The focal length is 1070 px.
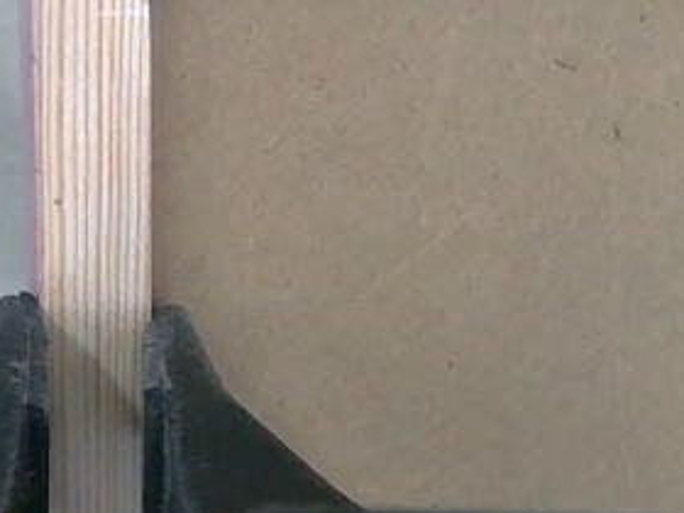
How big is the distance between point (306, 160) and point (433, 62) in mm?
22

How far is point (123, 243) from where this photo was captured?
0.440ft

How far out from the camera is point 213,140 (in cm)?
14.4

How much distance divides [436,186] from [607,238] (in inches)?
1.24

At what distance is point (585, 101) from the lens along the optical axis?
164 mm

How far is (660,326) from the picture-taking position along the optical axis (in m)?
0.18

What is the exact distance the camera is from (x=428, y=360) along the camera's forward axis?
0.17 meters

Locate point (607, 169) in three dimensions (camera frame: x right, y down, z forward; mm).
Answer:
(38, -13, 171)

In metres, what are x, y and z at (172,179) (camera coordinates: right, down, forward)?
(-0.023, -0.010, 0.144)

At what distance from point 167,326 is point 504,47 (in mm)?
63

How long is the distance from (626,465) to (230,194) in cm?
8.4

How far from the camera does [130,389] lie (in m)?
0.10

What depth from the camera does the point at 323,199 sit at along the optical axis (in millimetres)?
155

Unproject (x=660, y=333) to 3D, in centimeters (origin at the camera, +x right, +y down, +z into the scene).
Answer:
(4.9, 1.2, 18.4)

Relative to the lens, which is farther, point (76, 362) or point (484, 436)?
point (484, 436)

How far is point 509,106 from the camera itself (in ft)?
0.52

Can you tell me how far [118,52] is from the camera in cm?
12.7

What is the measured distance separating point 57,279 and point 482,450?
8.0 centimetres
